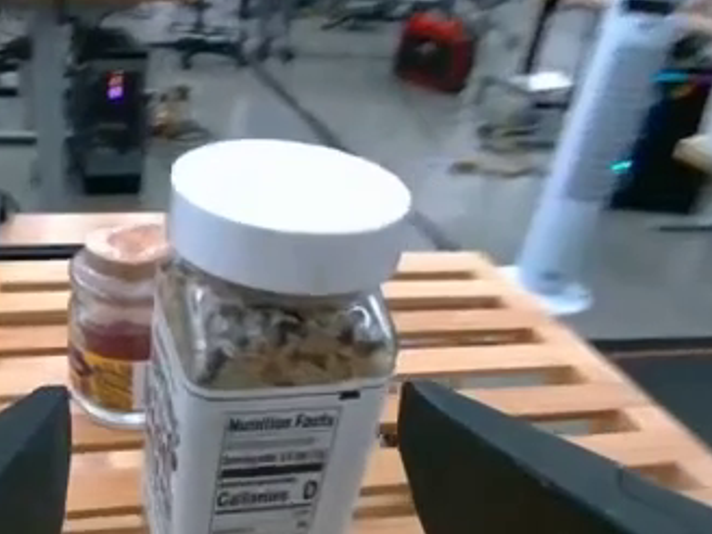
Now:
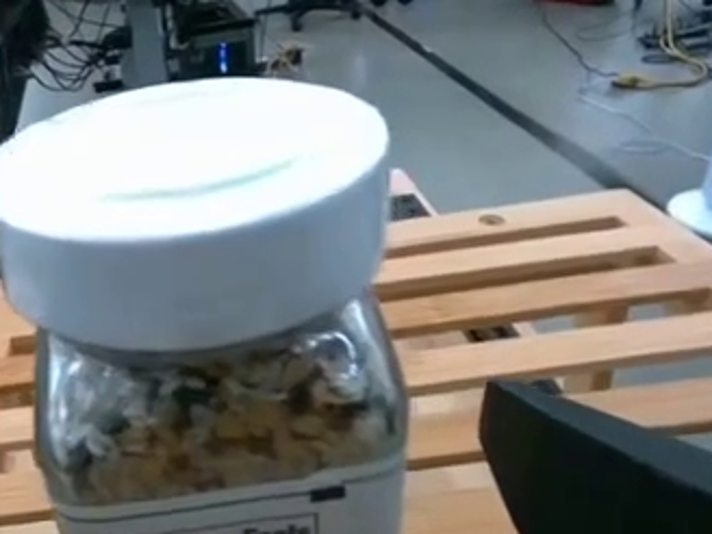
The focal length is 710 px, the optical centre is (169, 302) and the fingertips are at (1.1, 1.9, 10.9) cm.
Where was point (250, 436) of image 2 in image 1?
[315, 354]
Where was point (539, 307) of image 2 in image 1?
[415, 330]
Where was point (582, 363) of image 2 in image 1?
[445, 371]
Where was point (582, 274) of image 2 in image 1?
[445, 310]
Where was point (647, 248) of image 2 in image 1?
[492, 296]
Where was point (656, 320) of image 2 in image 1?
[493, 346]
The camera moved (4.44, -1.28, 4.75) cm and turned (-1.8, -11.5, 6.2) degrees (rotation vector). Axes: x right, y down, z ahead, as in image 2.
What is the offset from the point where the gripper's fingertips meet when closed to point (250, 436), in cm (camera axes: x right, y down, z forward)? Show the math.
In image 1: (315, 354)
Lens distortion: small
Corrected for the turn = (315, 354) rotated by (1.8, 11.5, -6.2) degrees = (475, 309)
Shift in x = 475 - 250 = 225 px
Pixels from centre = 475 - 169 = 306 px
Depth = (focal length * move right - pixels from centre * move ahead) / shift = (710 * 4.44 - 306 * 4.75) / 225 = (3152.4 - 1453.5) / 225 = 1698.9 / 225 = 7.6 cm
Right of the camera = (x - centre x) * depth / focal length = (250 - 169) * 7.6 / 710 = 0.9 cm
Down from the camera = (y - centre y) * depth / focal length = (436 - 302) * 7.6 / 710 = 1.4 cm
Offset = (right, down, depth) - fingertips = (0.9, 1.4, 7.6) - (1.1, 1.9, 10.9) = (-0.2, -0.5, -3.3) cm
Would the fingertips close on that exact spot? maybe
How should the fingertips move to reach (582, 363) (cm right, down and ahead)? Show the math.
In image 1: (445, 371)
Lens distortion: small
Corrected for the turn = (445, 371) rotated by (1.8, 11.5, -6.2) degrees = (630, 313)
Shift in y = 313 - 363 = -50 px
Pixels from centre = 313 - 302 = 11 px
Depth = (focal length * move down - pixels from centre * move ahead) / shift = (710 * (-1.28) - 11 * 4.75) / (-50) = (-908.8 - 52.25) / (-50) = -961.05 / (-50) = 19.2 cm
Right of the camera = (x - centre x) * depth / focal length = (582 - 169) * 19.2 / 710 = 11.2 cm
Down from the camera = (y - centre y) * depth / focal length = (363 - 302) * 19.2 / 710 = 1.6 cm
Offset = (right, down, depth) - fingertips = (11.2, 1.6, 19.2) - (1.1, 1.9, 10.9) = (10.1, -0.3, 8.3) cm
Would the fingertips close on that exact spot? no
